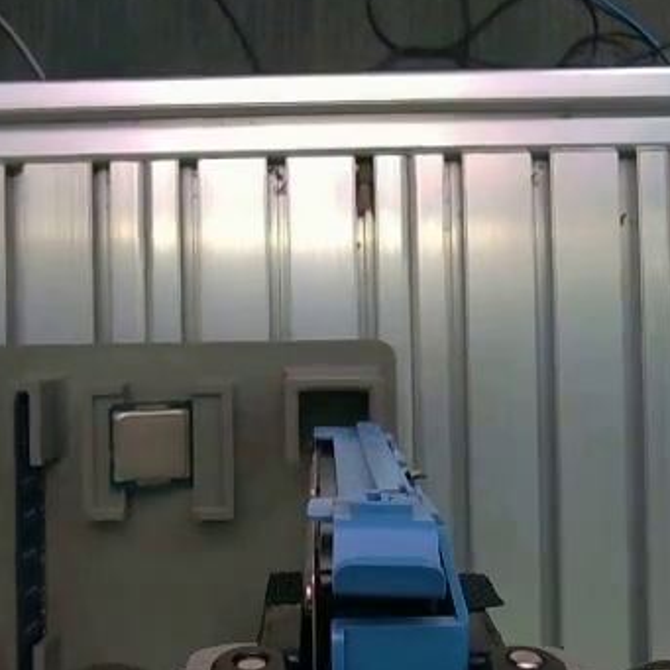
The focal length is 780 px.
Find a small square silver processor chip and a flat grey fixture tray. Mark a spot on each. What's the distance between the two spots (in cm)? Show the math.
Small square silver processor chip: at (152, 443), depth ≈ 33.3 cm
Flat grey fixture tray: at (156, 617), depth ≈ 34.1 cm
Offset across the image ≈ 7.8 cm
Depth offset = 34.1 − 33.3 = 0.8 cm
Distance = √(offset across the image² + depth offset²) = √(7.8² + 0.8²) = 7.8 cm
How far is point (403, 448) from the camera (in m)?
0.350
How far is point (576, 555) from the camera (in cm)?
35.0
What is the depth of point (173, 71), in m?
1.206
